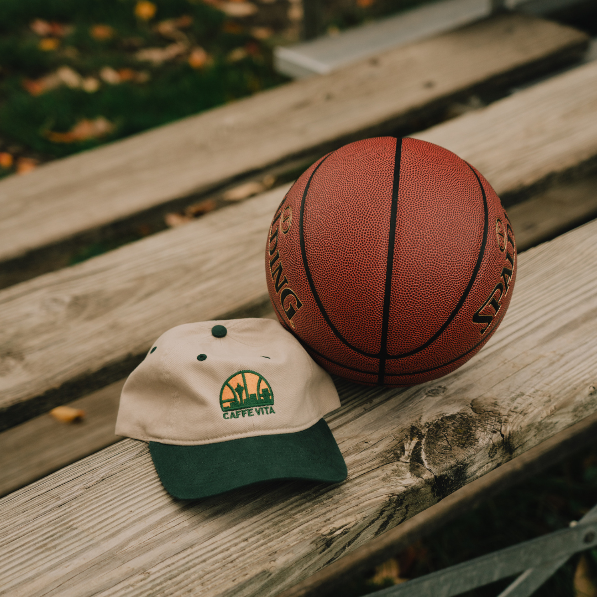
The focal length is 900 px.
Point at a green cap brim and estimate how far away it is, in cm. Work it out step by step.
Position in the image: (247, 461)
Edge pixels: (158, 472), (339, 453)
Size in pixels = √((339 − 158)² + (472 − 453)²) = 182 px
Real size ≈ 16.2 cm
Distance from the camera = focal length × real size / size in pixels = 900 × 16.2 / 182 = 80.1 cm
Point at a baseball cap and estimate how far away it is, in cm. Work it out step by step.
Position in the image: (230, 408)
Edge pixels: (123, 392), (325, 422)
Size in pixels = √((325 − 123)² + (422 − 392)²) = 204 px
Real size ≈ 18.8 cm
Distance from the camera = focal length × real size / size in pixels = 900 × 18.8 / 204 = 82.9 cm
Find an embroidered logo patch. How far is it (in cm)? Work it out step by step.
Position in the image: (246, 395)
Edge pixels: (219, 396), (273, 394)
Size in pixels = √((273 − 219)² + (396 − 394)²) = 54 px
Real size ≈ 4.8 cm
Distance from the camera = focal length × real size / size in pixels = 900 × 4.8 / 54 = 80.0 cm
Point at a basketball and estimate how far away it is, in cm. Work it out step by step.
Position in the image: (391, 262)
Edge pixels: (269, 235), (513, 287)
Size in pixels = √((513 − 269)² + (287 − 235)²) = 249 px
Real size ≈ 22.7 cm
Distance from the camera = focal length × real size / size in pixels = 900 × 22.7 / 249 = 82.0 cm
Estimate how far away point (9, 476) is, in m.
1.19
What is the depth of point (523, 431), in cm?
86.3
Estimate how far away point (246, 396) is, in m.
0.82
